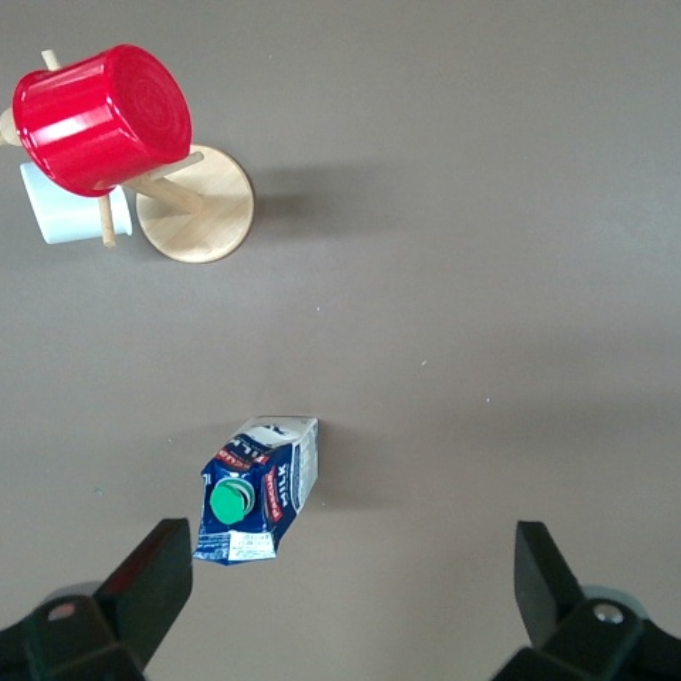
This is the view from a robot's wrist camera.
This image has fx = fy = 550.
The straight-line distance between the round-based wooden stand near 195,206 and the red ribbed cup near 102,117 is 28.6 cm.
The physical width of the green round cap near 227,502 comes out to 3.3 cm.
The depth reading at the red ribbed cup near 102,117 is 29.6 cm.
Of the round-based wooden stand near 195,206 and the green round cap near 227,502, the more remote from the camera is the round-based wooden stand.
